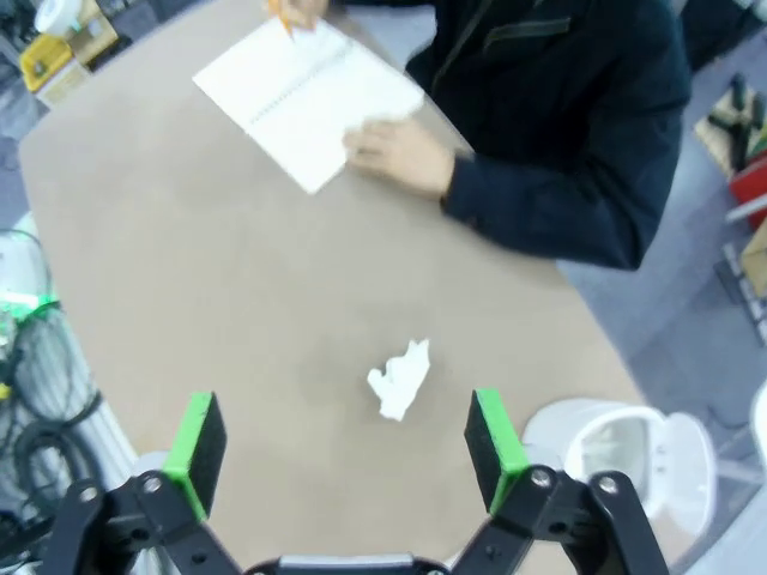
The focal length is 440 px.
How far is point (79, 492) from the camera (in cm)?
7.8
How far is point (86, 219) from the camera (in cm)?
52.8
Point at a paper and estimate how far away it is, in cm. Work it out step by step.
Location: (396, 386)
Edge pixels: (381, 403), (417, 343)
Apparent size = sqrt((417 - 381)**2 + (403 - 343)**2) = 70 px
Real size ~ 8.2 cm
Depth = focal length * real size / apparent size = 440 * 8.2 / 70 = 51.5 cm
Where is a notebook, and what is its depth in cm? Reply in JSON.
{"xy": [296, 90], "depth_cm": 55.6}
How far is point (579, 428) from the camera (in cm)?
37.4
